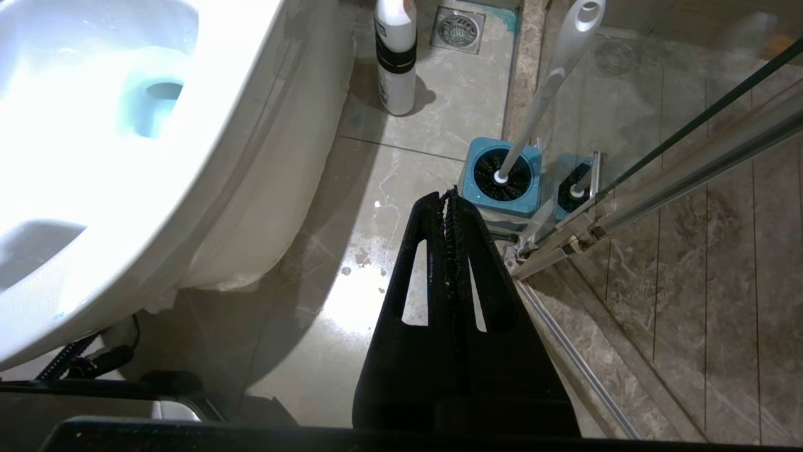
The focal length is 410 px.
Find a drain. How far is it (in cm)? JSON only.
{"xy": [458, 26], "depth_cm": 79.5}
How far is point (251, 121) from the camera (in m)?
0.33
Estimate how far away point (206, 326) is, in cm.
63.5
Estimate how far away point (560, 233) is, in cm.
42.9
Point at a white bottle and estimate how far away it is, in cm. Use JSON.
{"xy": [396, 57], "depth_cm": 58.9}
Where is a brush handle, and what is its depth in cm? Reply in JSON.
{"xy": [552, 82], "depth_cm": 35.0}
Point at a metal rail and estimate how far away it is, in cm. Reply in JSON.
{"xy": [690, 173], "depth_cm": 24.1}
